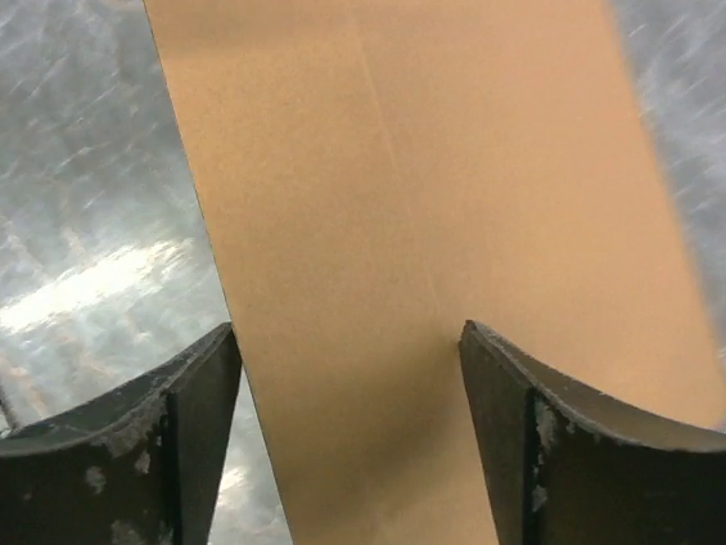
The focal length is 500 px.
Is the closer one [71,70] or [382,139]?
[382,139]

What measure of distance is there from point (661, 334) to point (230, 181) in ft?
0.601

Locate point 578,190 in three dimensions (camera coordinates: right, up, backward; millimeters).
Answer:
(84, 32, -196)

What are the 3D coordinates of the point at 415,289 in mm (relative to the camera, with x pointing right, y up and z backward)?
(16, -5, -152)

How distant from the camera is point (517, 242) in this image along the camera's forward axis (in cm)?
17.5

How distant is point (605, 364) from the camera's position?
189 mm

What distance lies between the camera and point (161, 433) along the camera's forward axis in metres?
0.089

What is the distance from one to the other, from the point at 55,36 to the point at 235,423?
0.799 feet

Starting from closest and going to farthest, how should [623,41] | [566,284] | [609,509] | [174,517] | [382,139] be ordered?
1. [609,509]
2. [174,517]
3. [382,139]
4. [566,284]
5. [623,41]

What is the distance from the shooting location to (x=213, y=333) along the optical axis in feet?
0.445

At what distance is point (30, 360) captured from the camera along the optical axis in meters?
0.265

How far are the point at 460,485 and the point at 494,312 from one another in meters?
0.055

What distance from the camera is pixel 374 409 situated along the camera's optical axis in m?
0.141

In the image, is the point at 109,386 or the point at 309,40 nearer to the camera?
the point at 309,40

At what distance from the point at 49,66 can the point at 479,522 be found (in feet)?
1.039

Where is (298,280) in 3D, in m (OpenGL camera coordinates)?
(-0.018, -0.002, -0.138)

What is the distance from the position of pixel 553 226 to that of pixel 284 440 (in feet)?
0.399

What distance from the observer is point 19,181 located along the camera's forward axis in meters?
0.273

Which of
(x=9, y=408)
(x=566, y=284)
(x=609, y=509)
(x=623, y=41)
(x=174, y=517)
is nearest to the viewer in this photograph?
(x=609, y=509)

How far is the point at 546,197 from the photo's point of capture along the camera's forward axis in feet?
0.610

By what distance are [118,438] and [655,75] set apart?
15.20 inches

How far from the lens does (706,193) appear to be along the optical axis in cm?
33.4

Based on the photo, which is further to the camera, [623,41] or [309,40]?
[623,41]
